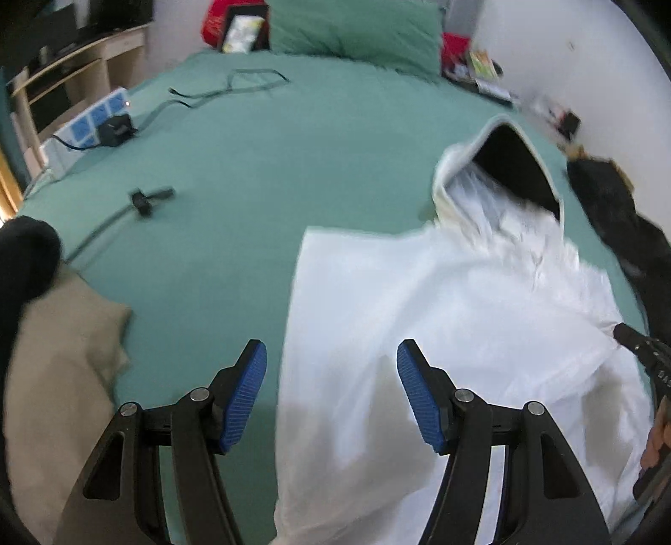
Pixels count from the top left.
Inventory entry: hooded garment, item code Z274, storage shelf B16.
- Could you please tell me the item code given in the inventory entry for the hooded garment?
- The item code for the hooded garment is Z274.
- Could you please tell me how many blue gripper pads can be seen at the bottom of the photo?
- Two blue gripper pads can be seen.
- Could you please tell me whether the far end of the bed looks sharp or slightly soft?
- The far end of the bed looks slightly soft.
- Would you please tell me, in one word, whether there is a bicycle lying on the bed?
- No
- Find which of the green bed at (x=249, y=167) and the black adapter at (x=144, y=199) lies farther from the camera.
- That's the green bed.
